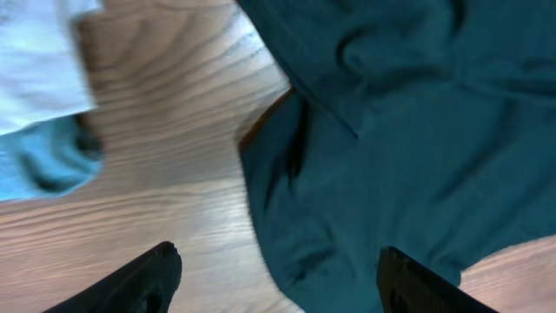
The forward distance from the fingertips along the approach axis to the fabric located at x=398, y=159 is fifteen centimetres.
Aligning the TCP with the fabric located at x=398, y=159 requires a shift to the right.
